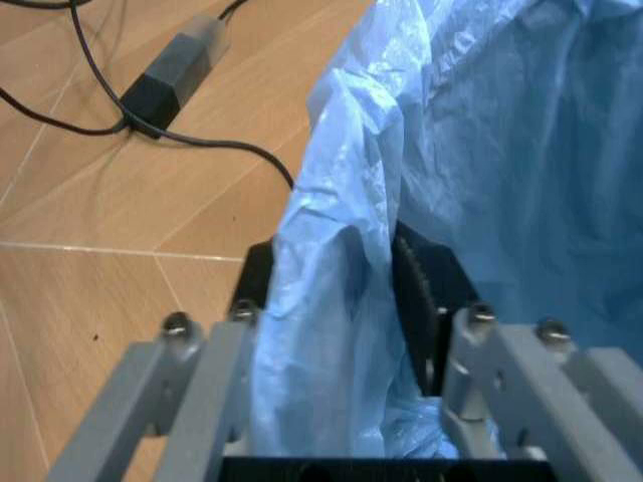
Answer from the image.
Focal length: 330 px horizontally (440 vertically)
In camera coordinates, the spot at pixel 37,288 has a depth of 14 inches.
Seen from the camera, the spot at pixel 263,234 lies at a depth of 15 inches.
Between the spot at pixel 611,103 and the spot at pixel 113,226, the greater distance from the camera belongs to the spot at pixel 113,226.
In camera coordinates, the spot at pixel 314,35 has a depth of 20 inches.
The z-distance from the camera to the spot at pixel 245,152 is 17 inches.
